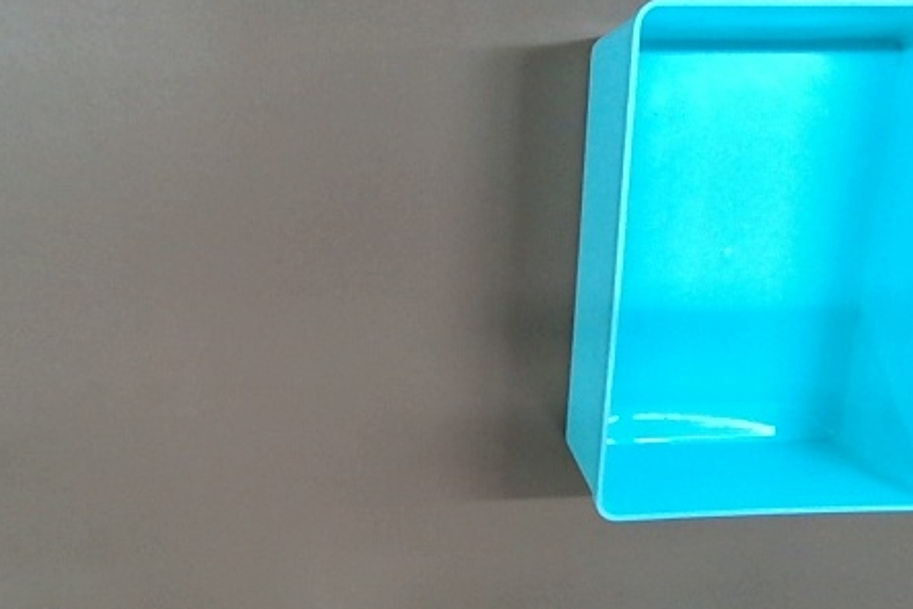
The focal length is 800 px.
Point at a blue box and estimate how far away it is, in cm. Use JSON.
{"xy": [778, 256], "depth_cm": 56.1}
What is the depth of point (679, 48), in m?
0.511
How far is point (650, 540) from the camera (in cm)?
61.1
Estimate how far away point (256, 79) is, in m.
0.504
